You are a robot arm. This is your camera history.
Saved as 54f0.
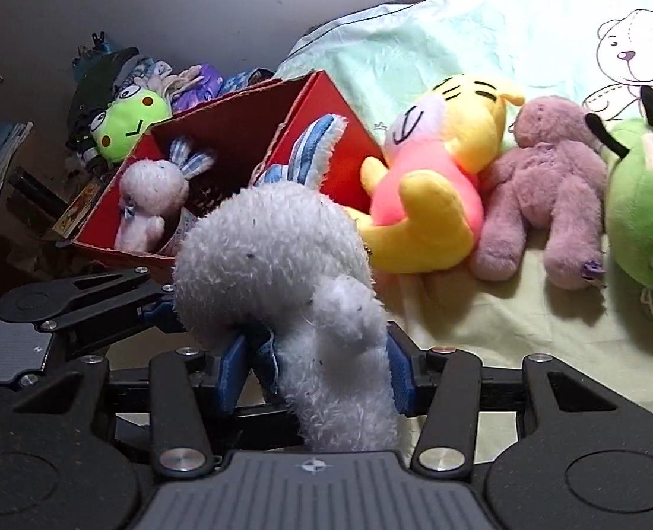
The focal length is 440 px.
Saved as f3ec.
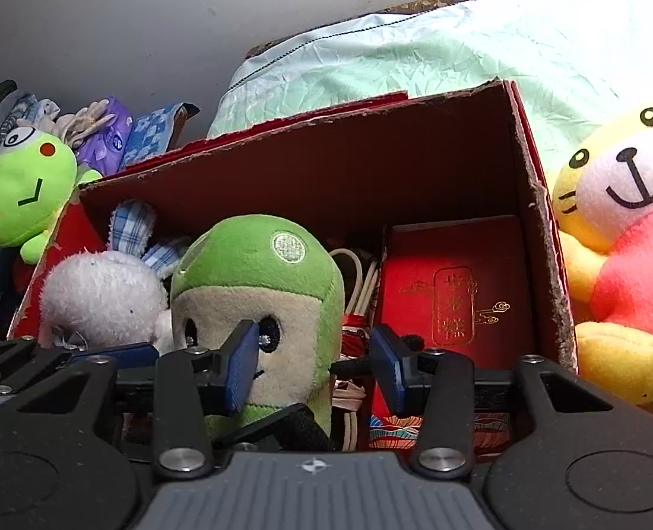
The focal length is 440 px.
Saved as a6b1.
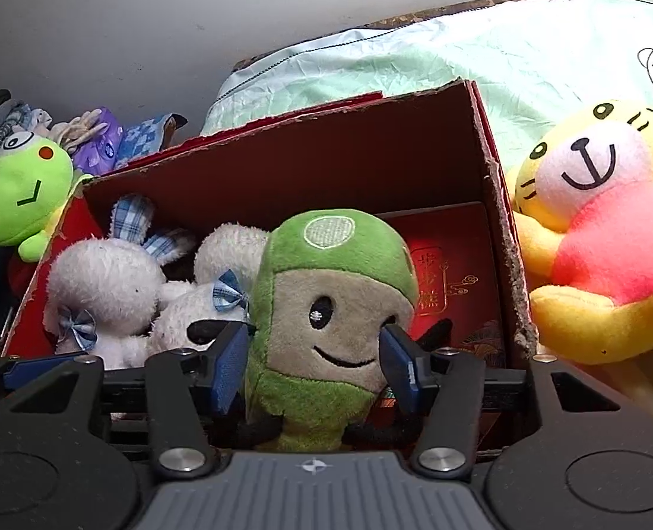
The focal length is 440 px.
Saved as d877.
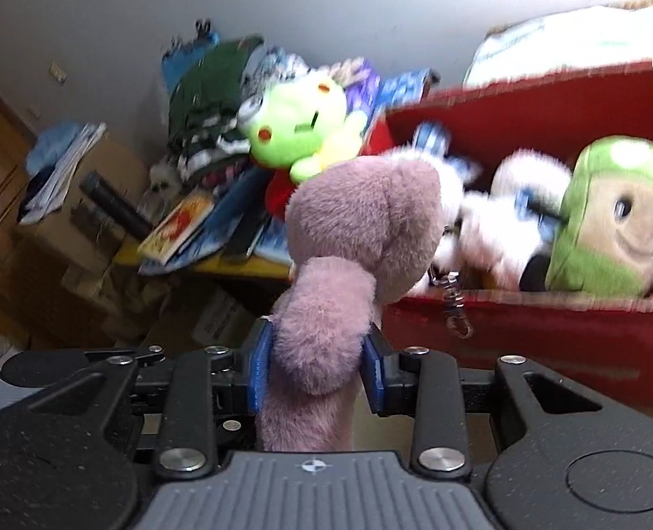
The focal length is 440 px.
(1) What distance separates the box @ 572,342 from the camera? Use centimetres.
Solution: 19.0 cm
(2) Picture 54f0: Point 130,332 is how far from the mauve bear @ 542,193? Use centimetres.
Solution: 26.3 cm
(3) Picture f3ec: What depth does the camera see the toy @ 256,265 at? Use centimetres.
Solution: 14.7 cm
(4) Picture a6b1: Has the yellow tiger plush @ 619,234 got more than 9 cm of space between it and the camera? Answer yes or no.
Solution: yes
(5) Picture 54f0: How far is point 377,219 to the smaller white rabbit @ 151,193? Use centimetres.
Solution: 27.0 cm
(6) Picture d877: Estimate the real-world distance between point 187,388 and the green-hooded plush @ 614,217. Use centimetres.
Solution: 21.7 cm
